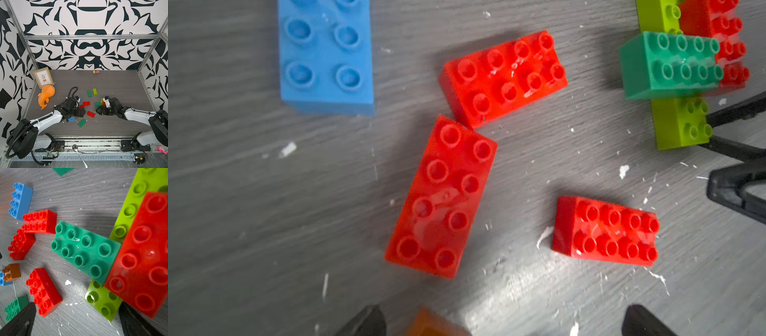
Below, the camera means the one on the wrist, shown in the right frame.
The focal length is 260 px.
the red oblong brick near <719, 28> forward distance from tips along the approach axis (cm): 14.0
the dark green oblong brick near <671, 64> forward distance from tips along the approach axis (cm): 10.8
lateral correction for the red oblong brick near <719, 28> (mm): right 150
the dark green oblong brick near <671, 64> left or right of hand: right
